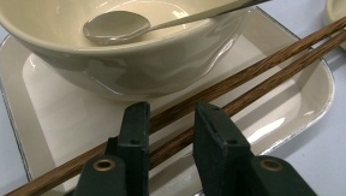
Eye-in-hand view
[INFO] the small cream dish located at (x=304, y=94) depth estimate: 0.142m.
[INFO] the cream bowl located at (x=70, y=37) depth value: 0.149m.
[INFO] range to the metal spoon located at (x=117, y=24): 0.158m.
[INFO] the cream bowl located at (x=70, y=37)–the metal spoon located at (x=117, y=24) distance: 0.029m.
